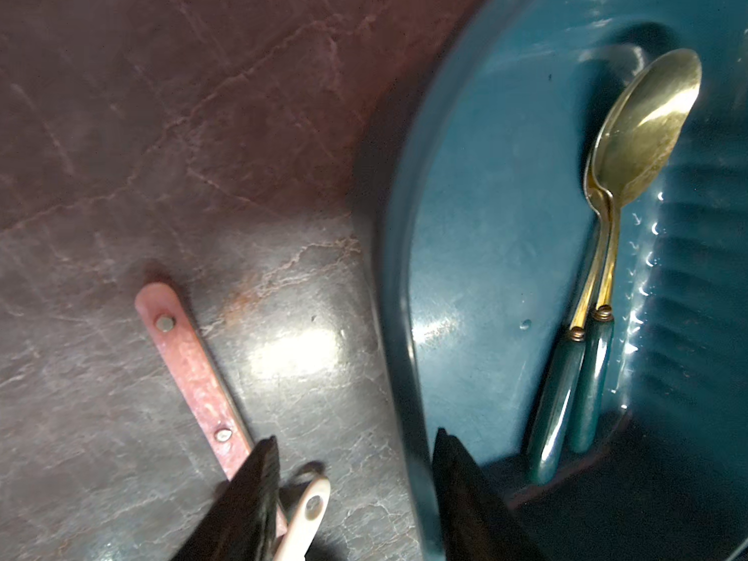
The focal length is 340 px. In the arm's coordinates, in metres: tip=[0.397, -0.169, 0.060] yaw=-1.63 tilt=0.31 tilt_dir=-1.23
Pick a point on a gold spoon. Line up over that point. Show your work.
Gold spoon: at (639, 133)
Spot straight below the gripper: (326, 357)
Gap right in the picture ≈ 0.121 m
Gap up in the picture ≈ 0.079 m
Picture right, in the arm's axes = (cos(yaw), sin(yaw)) = (cos(-1.63), sin(-1.63)) = (-0.059, -0.998)
Picture up, in the arm's axes = (-sin(yaw), cos(yaw)) = (0.998, -0.059)
Move = gap right × picture right + gap up × picture up = 0.121 × (-0.059, -0.998) + 0.079 × (0.998, -0.059) = (0.072, -0.125) m
New position = tip + move = (0.397, -0.169) + (0.072, -0.125) = (0.469, -0.294) m
Length of the move = √(0.072² + (-0.125)²) = 0.144 m
Lined up already (within 0.02 m)? 0.144 ≥ 0.02, so no
